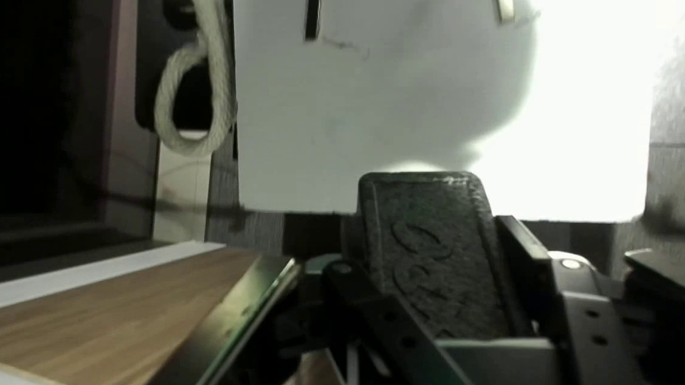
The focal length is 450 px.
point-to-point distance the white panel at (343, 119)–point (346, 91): 0.022 m
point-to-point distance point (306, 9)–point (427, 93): 0.120 m
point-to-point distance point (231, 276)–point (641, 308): 1.124 m
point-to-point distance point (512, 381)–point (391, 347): 0.024 m
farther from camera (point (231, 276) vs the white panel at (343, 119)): Point (231, 276)
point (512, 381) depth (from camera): 0.084 m
